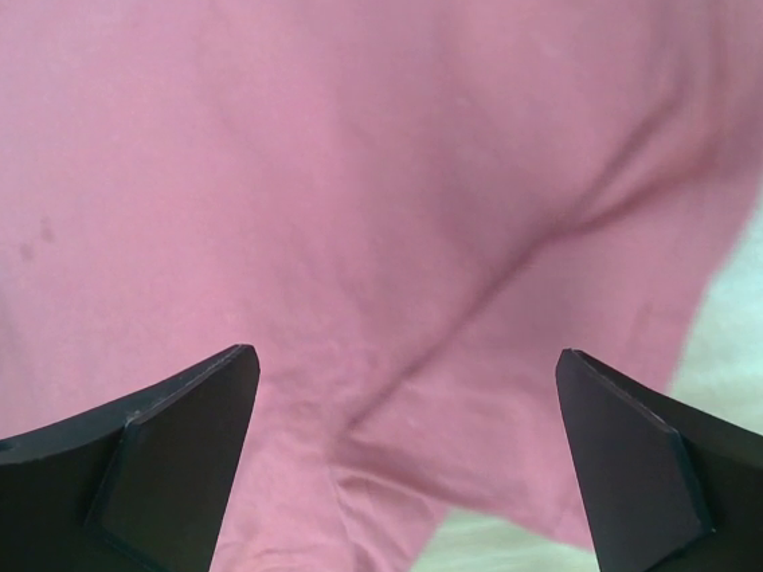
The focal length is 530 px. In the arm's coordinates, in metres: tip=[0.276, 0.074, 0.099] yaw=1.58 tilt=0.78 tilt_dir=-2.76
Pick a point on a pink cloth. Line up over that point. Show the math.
Pink cloth: at (418, 185)
Going straight down, the gripper lands at: (474, 309)
Offset right in the image ~ -0.026 m
Offset up in the image ~ 0.053 m
Image right, in the arm's axes = (cos(yaw), sin(yaw)) = (cos(1.58), sin(1.58)) = (-0.009, 1.000)
Image up, in the arm's axes = (-sin(yaw), cos(yaw)) = (-1.000, -0.009)
Move = offset right * image right + offset up * image up = -0.026 * (-0.009, 1.000) + 0.053 * (-1.000, -0.009) = (-0.053, -0.026) m
New position = tip + move = (0.276, 0.074) + (-0.053, -0.026) = (0.223, 0.048) m
Distance to move = sqrt((-0.053)**2 + (-0.026)**2) = 0.059 m
Lined up before the move (within 0.02 m)? 0.059 >= 0.02, so no
